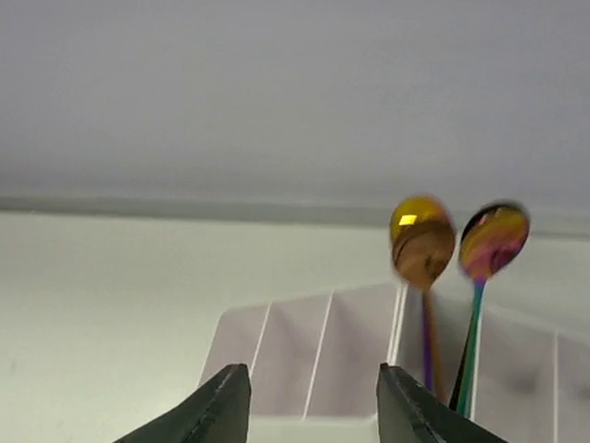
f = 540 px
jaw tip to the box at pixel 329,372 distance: 212 mm
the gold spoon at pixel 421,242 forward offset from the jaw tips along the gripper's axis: 144 mm
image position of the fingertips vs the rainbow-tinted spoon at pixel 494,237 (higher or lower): Lower
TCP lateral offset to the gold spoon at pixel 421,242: Right 62 mm
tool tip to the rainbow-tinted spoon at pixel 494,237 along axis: 139 mm
